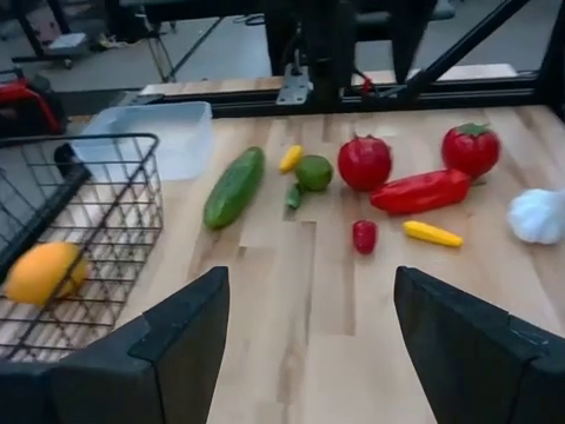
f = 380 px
**Question:** In a horizontally flipped copy of this photo, is the white toy garlic bulb at pixel [540, 211] to the right or left of the green cucumber at pixel [234, 190]?
**Answer:** left

**Question:** If you trim the photo inward from its right edge, which gets cut off first, the white toy garlic bulb at pixel [540, 211] or the green cucumber at pixel [234, 190]?
**Answer:** the white toy garlic bulb

